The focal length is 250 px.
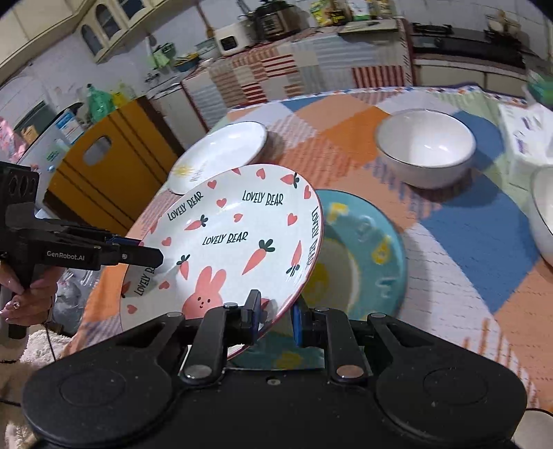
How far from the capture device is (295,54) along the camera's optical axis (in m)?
1.017

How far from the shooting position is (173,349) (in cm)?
7.4

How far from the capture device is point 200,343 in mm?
71

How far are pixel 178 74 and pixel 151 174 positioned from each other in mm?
1552

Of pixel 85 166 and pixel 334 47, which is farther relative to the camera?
pixel 334 47

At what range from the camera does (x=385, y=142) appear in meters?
0.268

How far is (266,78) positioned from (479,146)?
1234mm

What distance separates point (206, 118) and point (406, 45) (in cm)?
132.1

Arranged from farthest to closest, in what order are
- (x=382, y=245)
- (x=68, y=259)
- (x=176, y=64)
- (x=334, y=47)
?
(x=176, y=64) > (x=334, y=47) > (x=382, y=245) > (x=68, y=259)

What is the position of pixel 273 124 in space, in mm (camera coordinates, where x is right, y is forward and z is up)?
(1, 486, 234)

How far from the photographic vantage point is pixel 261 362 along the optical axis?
208mm

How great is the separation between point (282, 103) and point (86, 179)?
526 millimetres

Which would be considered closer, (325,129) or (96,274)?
(325,129)

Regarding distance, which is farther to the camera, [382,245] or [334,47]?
[334,47]

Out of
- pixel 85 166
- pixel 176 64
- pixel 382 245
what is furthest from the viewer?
pixel 176 64

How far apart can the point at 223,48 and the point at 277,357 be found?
5.494ft

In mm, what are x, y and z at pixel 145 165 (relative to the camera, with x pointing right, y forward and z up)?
(-358, 640, 209)

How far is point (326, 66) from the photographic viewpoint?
101.9 cm

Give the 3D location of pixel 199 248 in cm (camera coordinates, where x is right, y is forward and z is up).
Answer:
(-6.6, 22.5, -0.8)

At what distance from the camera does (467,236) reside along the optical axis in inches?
8.12

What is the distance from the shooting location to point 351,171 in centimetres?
32.2

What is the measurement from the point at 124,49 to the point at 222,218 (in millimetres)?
2644

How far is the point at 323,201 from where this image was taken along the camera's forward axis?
0.277 metres
